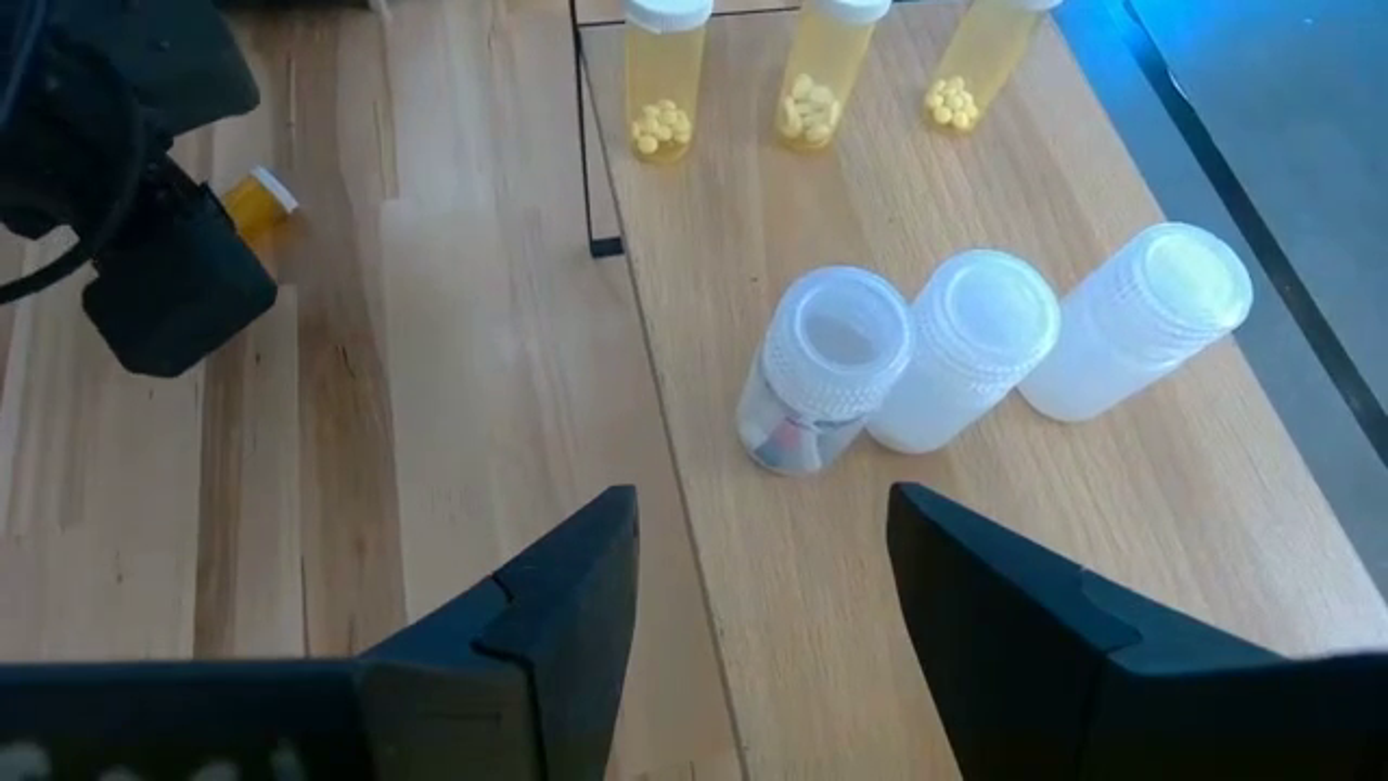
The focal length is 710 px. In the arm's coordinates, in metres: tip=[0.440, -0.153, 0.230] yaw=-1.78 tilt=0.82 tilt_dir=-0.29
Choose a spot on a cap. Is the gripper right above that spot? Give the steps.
Cap: pixel (840, 339)
Going straight down, the gripper lands at: (715, 604)
Offset right in the picture: about 0.021 m
Offset up in the picture: about 0.046 m
Picture right, in the arm's axes = (cos(yaw), sin(yaw)) = (cos(-1.78), sin(-1.78)) = (-0.208, -0.978)
Picture up, in the arm's axes = (-sin(yaw), cos(yaw)) = (0.978, -0.208)
Move = offset right * picture right + offset up * picture up = 0.021 * (-0.208, -0.978) + 0.046 * (0.978, -0.208) = (0.041, -0.030) m
Goal = tip + move = (0.440, -0.153) + (0.041, -0.030) = (0.481, -0.183) m
Distance to move = sqrt(0.041^2 + (-0.030)^2) = 0.051 m
Lined up (within 0.02 m)? 0.051 >= 0.02, so no
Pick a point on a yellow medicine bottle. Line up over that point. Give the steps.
Yellow medicine bottle: pixel (658, 72)
Going straight down, the gripper lands at: (715, 604)
Offset right in the picture: about -0.022 m
Offset up in the picture: about 0.149 m
Picture right, in the arm's axes = (cos(yaw), sin(yaw)) = (cos(-1.78), sin(-1.78)) = (-0.208, -0.978)
Picture up, in the arm's axes = (-sin(yaw), cos(yaw)) = (0.978, -0.208)
Move = offset right * picture right + offset up * picture up = -0.022 * (-0.208, -0.978) + 0.149 * (0.978, -0.208) = (0.150, -0.009) m
Goal = tip + move = (0.440, -0.153) + (0.150, -0.009) = (0.590, -0.162) m
Distance to move = sqrt(0.150^2 + (-0.009)^2) = 0.150 m
Lined up before the move (within 0.02 m)? 0.150 >= 0.02, so no
